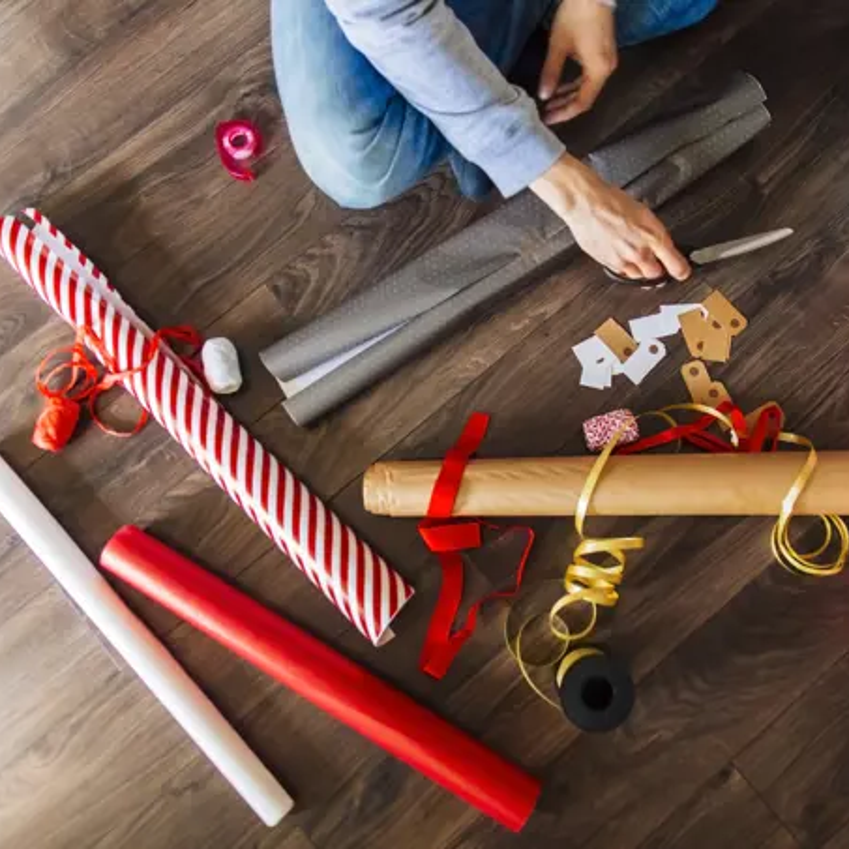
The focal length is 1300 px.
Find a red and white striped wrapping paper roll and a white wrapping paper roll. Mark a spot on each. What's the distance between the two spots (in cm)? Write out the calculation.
Red and white striped wrapping paper roll: pixel (208, 428), depth ≈ 138.1 cm
White wrapping paper roll: pixel (126, 630), depth ≈ 137.9 cm
Gap in the image plane ≈ 23.2 cm
Depth gap = 138.1 - 137.9 = 0.2 cm
Straight-line distance = sqrt(gap in the image plane^2 + depth gap^2) = sqrt(23.2^2 + 0.2^2) = 23.2 cm
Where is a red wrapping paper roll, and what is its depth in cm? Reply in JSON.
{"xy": [323, 679], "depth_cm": 134.6}
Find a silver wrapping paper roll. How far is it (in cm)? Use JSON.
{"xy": [495, 257], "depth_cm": 140.6}
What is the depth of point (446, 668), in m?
1.391
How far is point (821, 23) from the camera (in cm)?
149.1
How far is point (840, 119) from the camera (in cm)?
147.6
